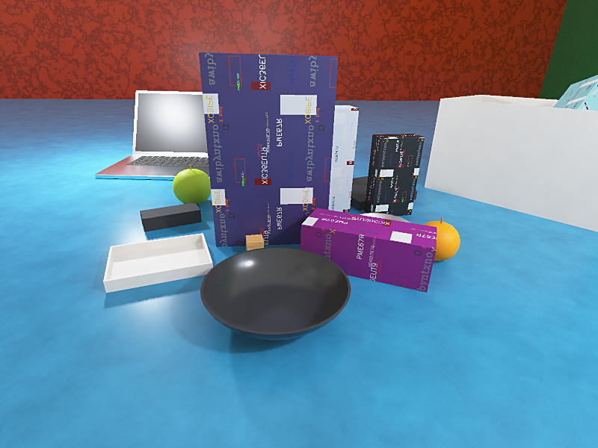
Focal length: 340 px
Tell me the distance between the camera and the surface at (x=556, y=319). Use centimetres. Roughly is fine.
43 cm
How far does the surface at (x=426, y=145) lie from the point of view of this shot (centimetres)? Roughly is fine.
141 cm
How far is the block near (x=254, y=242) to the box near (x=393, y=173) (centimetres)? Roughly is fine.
32 cm
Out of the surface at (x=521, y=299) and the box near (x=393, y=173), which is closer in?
The surface at (x=521, y=299)
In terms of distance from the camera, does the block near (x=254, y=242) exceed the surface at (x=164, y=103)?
Nope
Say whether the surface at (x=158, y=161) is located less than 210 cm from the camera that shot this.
Yep
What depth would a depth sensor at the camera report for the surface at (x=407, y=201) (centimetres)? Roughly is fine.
72 cm
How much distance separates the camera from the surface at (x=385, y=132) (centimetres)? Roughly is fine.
166 cm
